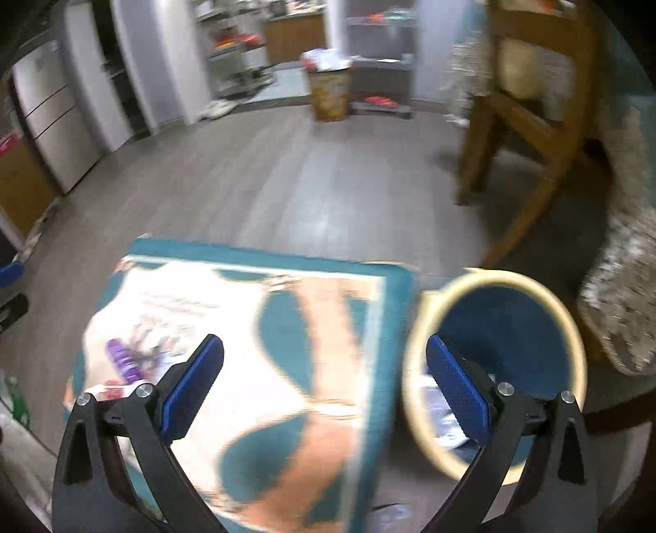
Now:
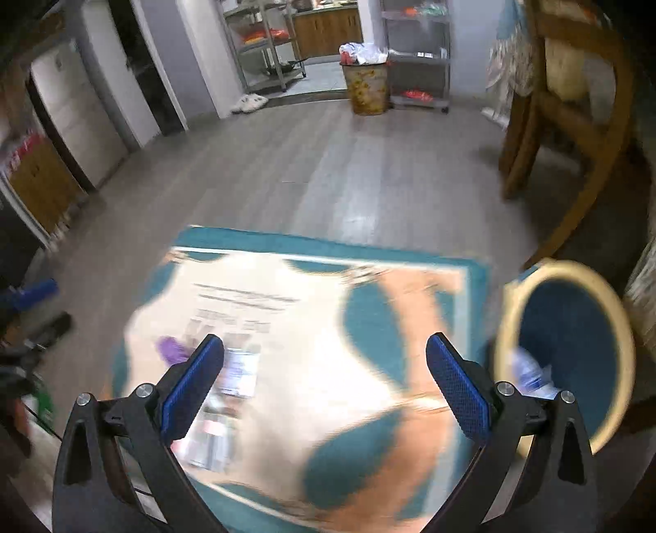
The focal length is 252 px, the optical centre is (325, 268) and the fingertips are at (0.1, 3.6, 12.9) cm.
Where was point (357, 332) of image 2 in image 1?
[269, 337]
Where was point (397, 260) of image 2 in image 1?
[316, 268]
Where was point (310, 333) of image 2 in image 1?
[229, 338]
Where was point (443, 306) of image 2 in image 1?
[355, 313]
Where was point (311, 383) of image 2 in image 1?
[227, 384]
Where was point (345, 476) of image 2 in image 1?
[259, 474]
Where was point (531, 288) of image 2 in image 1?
[458, 293]
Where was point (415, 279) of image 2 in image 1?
[330, 287]
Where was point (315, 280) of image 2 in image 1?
[238, 287]
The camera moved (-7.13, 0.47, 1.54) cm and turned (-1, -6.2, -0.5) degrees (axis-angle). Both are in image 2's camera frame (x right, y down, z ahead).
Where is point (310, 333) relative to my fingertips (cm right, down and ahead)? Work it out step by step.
Same point in image 1: (229, 338)
Lens distortion: too large to triangulate
Depth by eye ~ 28.7 cm
Right of the camera ~ -1.7 cm
Down from the camera ~ 7.7 cm
From the fingertips = (right, down, depth) - fingertips = (-1.7, 7.7, 28.7) - (0.1, 3.6, 12.9) = (-1.8, 4.1, 15.8) cm
Between the fingers? no
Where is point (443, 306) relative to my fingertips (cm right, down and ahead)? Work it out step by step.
Same point in image 1: (355, 313)
Lens distortion: too large to triangulate
Depth by eye ~ 27.0 cm
Right of the camera ~ 13.8 cm
Down from the camera ~ 4.4 cm
From the fingertips = (right, down, depth) - fingertips = (13.8, 4.4, 27.0) - (0.1, 3.6, 12.9) = (13.7, 0.8, 14.1) cm
Between the fingers? no
